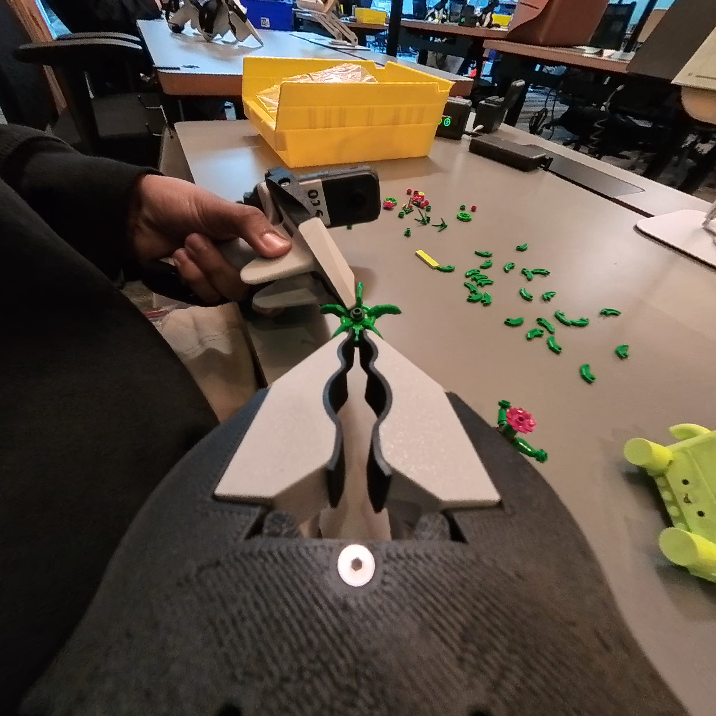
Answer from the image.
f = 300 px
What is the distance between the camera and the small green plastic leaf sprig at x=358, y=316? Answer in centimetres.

15.4

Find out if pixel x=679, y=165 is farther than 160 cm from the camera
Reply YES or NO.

YES

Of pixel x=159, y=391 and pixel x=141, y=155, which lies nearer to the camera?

pixel x=159, y=391

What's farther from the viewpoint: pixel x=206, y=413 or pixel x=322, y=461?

pixel x=206, y=413

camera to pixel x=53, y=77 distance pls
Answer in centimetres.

101.0

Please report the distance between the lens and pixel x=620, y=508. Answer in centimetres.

17.0

